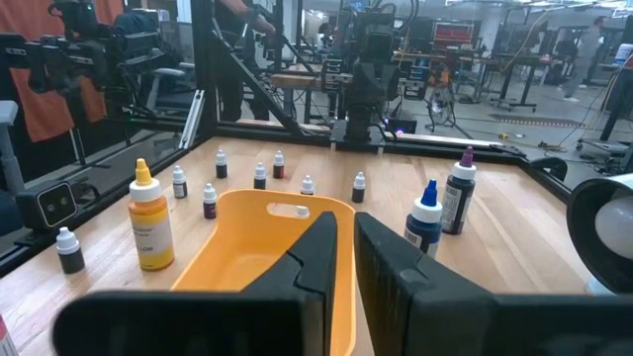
Question: how far do the fingers have to go forward to get to the white cap at (66, 238)
In meters, please. Leave out the unit.
Answer: 0.179

Question: right shift needed to reach the blue bottle at (422, 228)?
Answer: Yep

Question: How far away does the larger purple-tipped bottle at (460, 183) sit from the point where this was shot? In meters, please. Leave out the unit.
Answer: 0.413

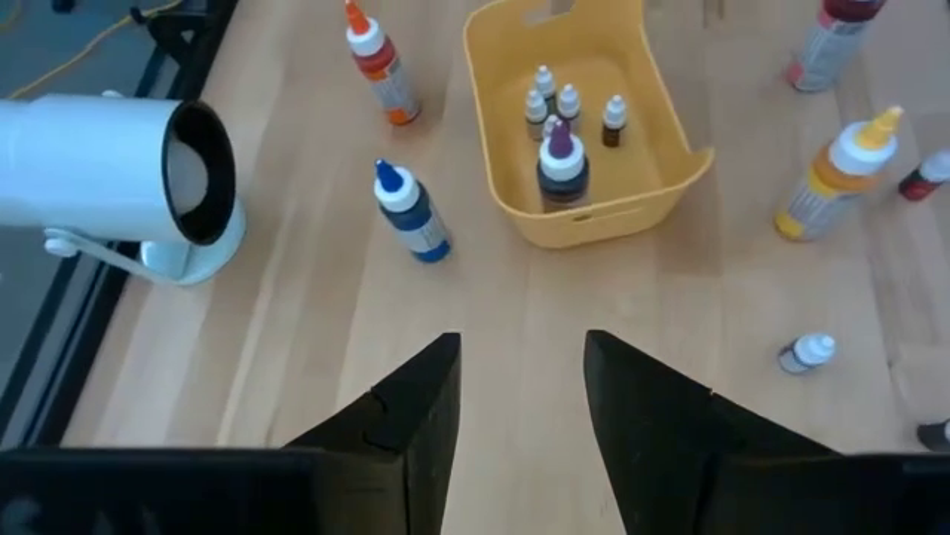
Question: how far do the fingers have to go forward to get to the yellow bottle at (849, 162)
In meters, please. Leave out the unit.
Answer: 0.179

Question: right shift needed to reach the small bottle at (806, 354)?
Answer: Yep

Question: How far away does the blue-capped bottle at (404, 199) sit from the point where this was shot? In meters, please. Leave out the unit.
Answer: 0.314

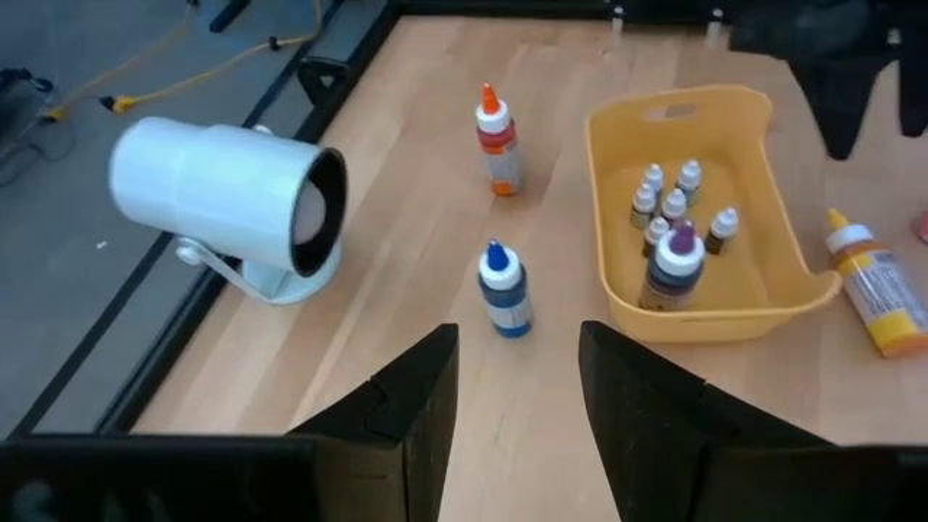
Question: how far do the fingers have to go forward to get to the yellow bottle at (877, 289)
In meters, please. Leave out the unit.
Answer: 0.204

Question: right shift needed to reach the small bottle at (722, 226)?
Answer: Yep

Question: How far away does the blue-capped bottle at (500, 270) sit from the point where this was shot? In meters, please. Leave out the unit.
Answer: 0.315

